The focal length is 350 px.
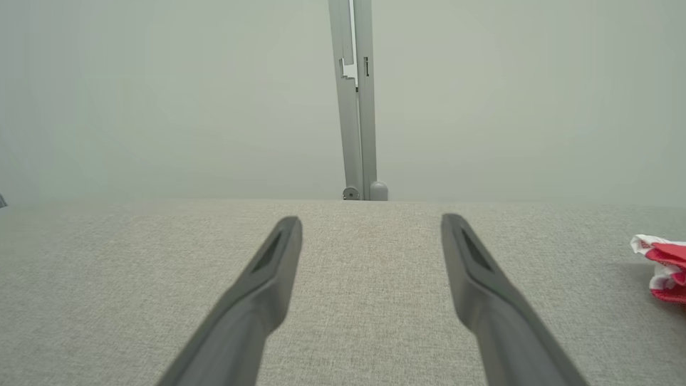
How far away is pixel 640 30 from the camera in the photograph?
55.6 centimetres

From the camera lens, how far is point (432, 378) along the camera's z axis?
0.214 metres

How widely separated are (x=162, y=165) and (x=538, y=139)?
32.45 inches

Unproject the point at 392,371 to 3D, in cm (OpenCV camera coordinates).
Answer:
(3.2, 11.4, 22.1)

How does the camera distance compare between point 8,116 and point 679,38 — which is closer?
point 679,38

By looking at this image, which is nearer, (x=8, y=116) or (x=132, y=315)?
(x=132, y=315)

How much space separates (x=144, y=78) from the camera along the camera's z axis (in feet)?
2.454

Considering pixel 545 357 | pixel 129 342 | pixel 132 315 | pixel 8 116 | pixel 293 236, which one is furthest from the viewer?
pixel 8 116

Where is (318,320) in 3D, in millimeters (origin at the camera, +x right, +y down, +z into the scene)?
(-18, 96, 264)

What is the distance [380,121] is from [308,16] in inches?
9.29

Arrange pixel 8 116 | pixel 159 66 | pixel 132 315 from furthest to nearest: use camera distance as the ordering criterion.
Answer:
pixel 8 116 → pixel 159 66 → pixel 132 315

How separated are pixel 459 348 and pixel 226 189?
28.09 inches

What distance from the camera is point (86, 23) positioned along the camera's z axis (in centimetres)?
71.4

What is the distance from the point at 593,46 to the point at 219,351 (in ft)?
2.438

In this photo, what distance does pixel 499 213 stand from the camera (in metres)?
0.400

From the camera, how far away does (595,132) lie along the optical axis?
0.643 meters

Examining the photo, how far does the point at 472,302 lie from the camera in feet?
0.267

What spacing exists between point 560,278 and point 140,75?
825 mm

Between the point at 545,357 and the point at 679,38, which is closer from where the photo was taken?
the point at 545,357

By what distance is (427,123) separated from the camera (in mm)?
698

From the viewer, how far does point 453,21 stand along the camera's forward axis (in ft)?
1.993

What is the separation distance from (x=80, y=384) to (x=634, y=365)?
0.362 meters

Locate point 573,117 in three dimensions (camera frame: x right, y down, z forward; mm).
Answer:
(433, -142, 639)
